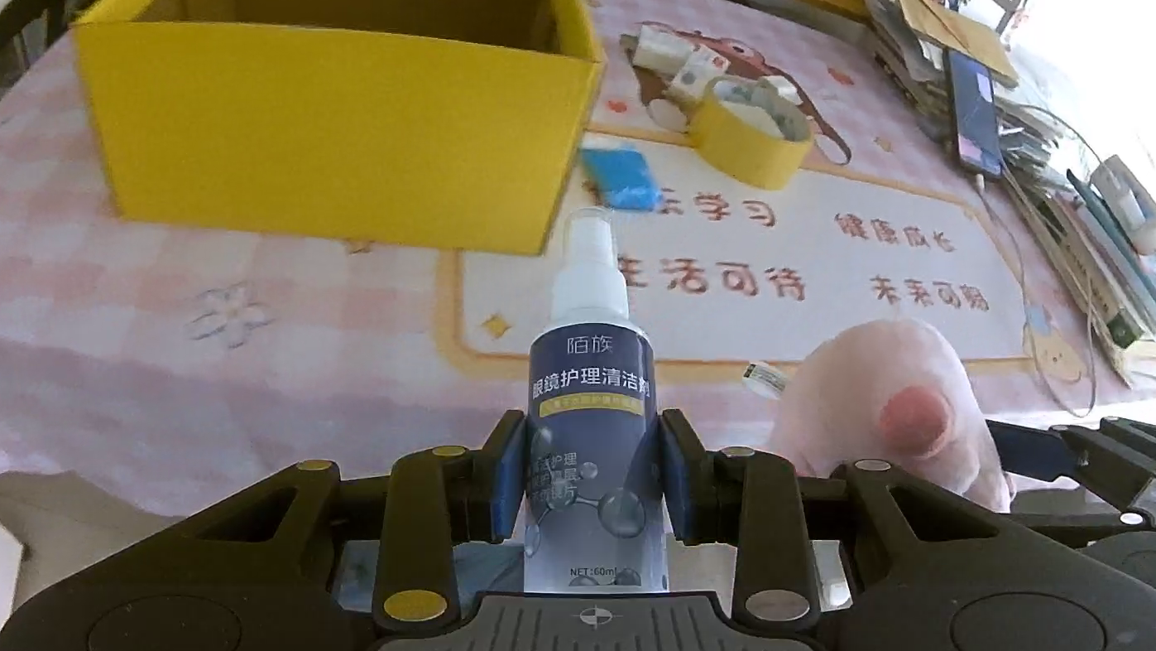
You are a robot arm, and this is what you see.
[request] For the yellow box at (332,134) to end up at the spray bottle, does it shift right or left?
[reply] right
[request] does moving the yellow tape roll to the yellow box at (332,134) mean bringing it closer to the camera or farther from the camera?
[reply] closer
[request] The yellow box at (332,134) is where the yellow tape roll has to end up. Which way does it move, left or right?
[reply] left
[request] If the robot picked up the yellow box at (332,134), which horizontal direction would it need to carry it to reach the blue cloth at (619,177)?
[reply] right
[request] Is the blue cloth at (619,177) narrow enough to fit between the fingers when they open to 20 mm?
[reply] No.
